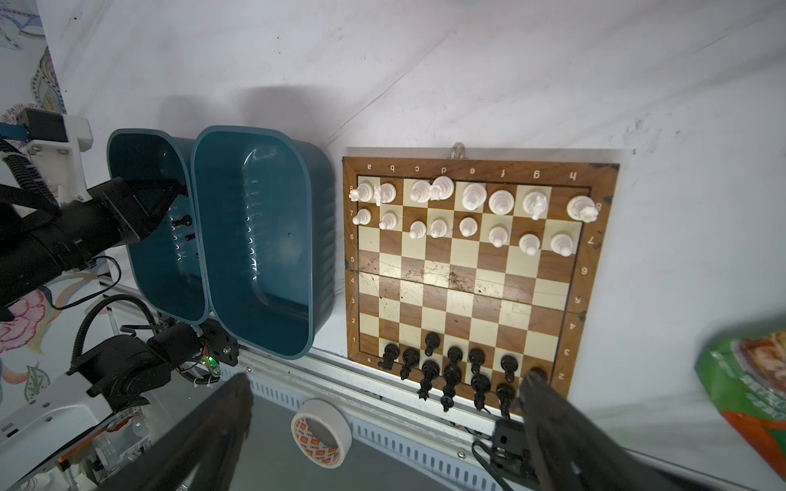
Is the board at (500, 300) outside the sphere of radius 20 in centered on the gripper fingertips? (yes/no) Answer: No
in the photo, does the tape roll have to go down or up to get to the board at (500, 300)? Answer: up
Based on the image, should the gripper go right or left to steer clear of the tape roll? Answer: right
